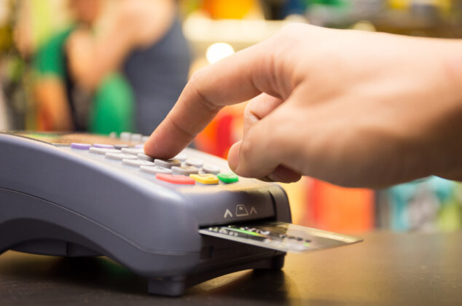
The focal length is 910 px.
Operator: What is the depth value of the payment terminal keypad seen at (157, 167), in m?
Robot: Maybe 0.409m.
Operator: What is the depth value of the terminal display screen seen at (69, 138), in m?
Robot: Maybe 0.457m.
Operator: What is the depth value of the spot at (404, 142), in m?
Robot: Maybe 0.330m.
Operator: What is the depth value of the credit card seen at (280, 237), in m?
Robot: Maybe 0.381m.
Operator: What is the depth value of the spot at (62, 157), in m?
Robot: Maybe 0.403m.
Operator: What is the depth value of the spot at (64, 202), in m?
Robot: Maybe 0.400m.
